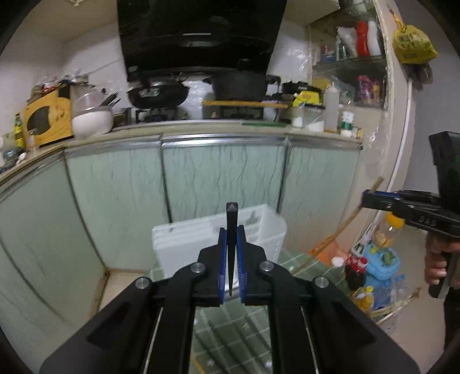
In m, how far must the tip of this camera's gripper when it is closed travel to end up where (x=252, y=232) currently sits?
0.28

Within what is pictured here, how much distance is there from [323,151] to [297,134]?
0.481 ft

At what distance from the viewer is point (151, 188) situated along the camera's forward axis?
60.8cm

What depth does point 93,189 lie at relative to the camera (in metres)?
0.56

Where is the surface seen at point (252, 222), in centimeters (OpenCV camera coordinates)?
(5.1, 7.1, 38.8)

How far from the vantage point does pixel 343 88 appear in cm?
77.9

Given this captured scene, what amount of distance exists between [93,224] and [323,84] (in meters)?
1.55

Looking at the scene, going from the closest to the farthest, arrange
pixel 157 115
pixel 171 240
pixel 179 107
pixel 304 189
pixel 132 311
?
pixel 132 311 < pixel 171 240 < pixel 304 189 < pixel 157 115 < pixel 179 107

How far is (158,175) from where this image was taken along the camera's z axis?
1.948 ft

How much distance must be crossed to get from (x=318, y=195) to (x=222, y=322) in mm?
654

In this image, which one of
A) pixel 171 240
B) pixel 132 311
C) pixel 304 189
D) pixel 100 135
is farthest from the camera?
pixel 304 189

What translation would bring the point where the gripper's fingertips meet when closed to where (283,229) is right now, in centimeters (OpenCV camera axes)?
(10.5, 4.2, 19.8)

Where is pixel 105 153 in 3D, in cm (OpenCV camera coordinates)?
(-45.2, -13.5, 51.8)

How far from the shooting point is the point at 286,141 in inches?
24.01

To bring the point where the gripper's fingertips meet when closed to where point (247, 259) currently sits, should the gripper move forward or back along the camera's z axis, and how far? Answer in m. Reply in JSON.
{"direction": "back", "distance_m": 0.044}

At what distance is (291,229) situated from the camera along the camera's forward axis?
2.593 feet

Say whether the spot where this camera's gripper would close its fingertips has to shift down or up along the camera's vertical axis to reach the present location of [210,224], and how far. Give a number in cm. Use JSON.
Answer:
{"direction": "down", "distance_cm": 2.7}

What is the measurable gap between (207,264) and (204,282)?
0.043ft

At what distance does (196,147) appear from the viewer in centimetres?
57.9

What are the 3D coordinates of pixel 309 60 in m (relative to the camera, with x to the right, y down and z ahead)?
(0.584, -0.954, 0.938)

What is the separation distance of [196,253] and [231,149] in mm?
408

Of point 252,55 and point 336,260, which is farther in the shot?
point 252,55

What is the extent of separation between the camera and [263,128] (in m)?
0.59

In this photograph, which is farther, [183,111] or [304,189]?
[183,111]

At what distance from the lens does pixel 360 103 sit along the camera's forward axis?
65.1cm

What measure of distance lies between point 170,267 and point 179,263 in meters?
0.02
